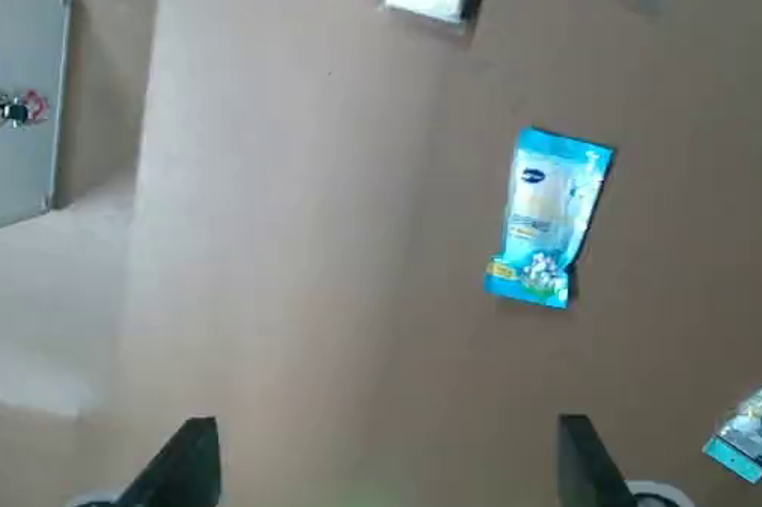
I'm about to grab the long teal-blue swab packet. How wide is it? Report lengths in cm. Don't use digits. nine centimetres
